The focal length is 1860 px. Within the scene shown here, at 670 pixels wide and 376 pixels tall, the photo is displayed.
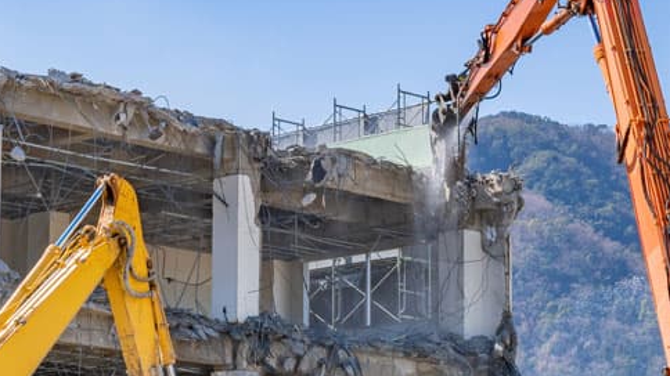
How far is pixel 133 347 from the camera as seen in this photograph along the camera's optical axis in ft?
67.5

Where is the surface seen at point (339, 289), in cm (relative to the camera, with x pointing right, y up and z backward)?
(10, -216, -3947)

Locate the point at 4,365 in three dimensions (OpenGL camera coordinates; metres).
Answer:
(-3.55, -1.91, -19.86)

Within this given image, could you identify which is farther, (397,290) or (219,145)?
(397,290)

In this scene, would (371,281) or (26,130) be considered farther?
(371,281)

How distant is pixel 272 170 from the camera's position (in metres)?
33.2

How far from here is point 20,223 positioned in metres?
36.1

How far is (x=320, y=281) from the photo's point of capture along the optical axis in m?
40.1

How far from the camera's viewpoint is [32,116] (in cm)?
2961

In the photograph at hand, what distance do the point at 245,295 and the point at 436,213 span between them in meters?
5.35

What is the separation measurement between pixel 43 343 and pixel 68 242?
136cm

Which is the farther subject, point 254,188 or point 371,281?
point 371,281

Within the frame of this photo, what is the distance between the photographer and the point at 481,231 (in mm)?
36071

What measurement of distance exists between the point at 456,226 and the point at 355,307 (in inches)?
153

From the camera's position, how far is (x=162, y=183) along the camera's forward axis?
33.4m

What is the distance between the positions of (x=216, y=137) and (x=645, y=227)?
11809 millimetres

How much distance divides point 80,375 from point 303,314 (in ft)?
19.6

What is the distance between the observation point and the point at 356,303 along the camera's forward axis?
39.2 m

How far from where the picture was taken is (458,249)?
35833mm

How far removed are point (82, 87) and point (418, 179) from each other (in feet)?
27.0

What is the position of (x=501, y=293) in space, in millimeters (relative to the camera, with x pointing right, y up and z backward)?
(3215, -2043, -35864)
